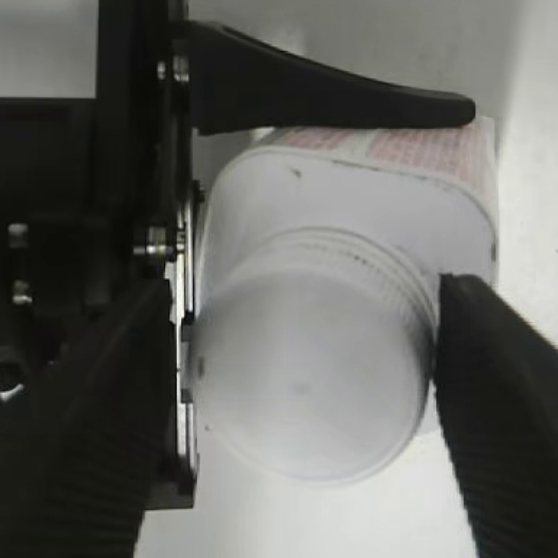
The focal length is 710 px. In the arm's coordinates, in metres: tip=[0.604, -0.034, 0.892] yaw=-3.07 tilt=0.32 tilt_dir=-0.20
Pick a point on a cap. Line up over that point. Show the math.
Cap: at (310, 373)
Where the gripper would land: (303, 333)
Gap right in the image: about 0.004 m
Gap up in the image: about 0.000 m
Image right, in the arm's axes = (cos(yaw), sin(yaw)) = (cos(-3.07), sin(-3.07)) = (-0.997, -0.072)
Image up, in the arm's axes = (-sin(yaw), cos(yaw)) = (0.072, -0.997)
Move = gap right * image right + gap up * image up = 0.004 * (-0.997, -0.072) + 0.000 * (0.072, -0.997) = (-0.004, 0.000) m
New position = tip + move = (0.604, -0.034) + (-0.004, 0.000) = (0.600, -0.034) m
Length of the move = sqrt((-0.004)^2 + 0.000^2) = 0.004 m
Lined up before moving (within 0.02 m)? 0.004 < 0.02, so yes
